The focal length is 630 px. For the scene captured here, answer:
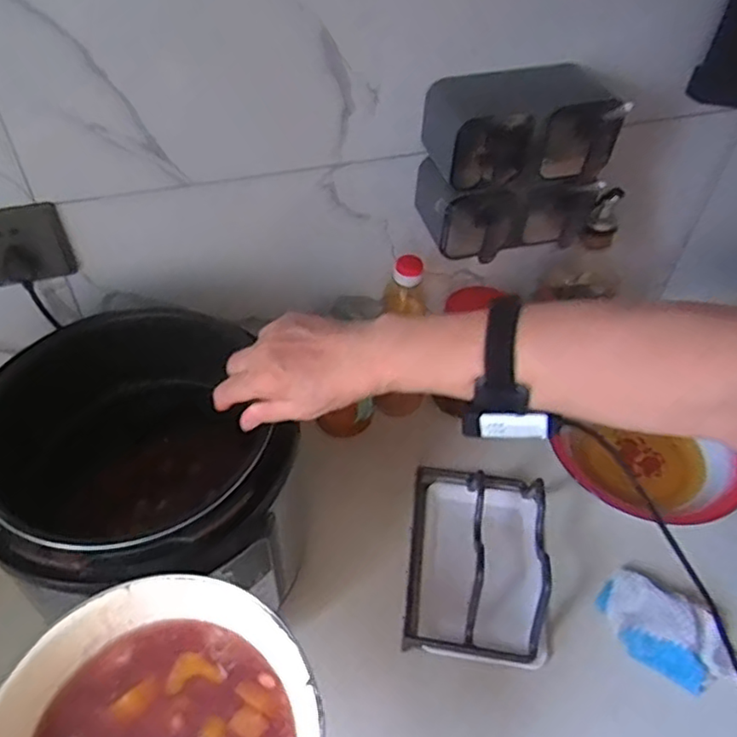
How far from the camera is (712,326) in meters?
0.371

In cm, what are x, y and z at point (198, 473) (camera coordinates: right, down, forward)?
(-19.2, 11.6, 70.2)

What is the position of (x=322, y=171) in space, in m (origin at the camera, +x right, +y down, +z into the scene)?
(-0.051, -0.211, 0.670)

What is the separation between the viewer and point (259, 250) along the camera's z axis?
80.3 cm

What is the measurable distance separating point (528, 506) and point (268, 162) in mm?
506

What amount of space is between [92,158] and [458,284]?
482 mm

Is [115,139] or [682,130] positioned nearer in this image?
[115,139]

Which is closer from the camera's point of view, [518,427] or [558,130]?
[518,427]

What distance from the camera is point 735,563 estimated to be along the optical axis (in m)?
0.702

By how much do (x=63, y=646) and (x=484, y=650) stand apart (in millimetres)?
409

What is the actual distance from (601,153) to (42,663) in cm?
64.5

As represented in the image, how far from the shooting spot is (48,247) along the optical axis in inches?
24.74

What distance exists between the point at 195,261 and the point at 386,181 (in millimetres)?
293

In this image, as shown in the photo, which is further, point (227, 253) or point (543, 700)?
point (227, 253)

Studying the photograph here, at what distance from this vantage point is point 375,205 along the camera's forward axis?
71.4 centimetres

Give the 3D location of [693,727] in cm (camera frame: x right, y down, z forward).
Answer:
(31.1, 34.6, 65.2)

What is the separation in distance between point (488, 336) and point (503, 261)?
1.457 ft

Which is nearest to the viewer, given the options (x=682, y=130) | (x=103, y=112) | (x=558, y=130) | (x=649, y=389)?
(x=649, y=389)

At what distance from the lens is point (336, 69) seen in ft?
1.950

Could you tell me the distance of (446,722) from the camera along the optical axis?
2.090 feet

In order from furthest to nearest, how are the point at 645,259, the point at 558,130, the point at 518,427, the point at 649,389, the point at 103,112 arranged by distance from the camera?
1. the point at 645,259
2. the point at 558,130
3. the point at 103,112
4. the point at 518,427
5. the point at 649,389

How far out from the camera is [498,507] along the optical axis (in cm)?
80.0

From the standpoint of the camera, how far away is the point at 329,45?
0.577 meters
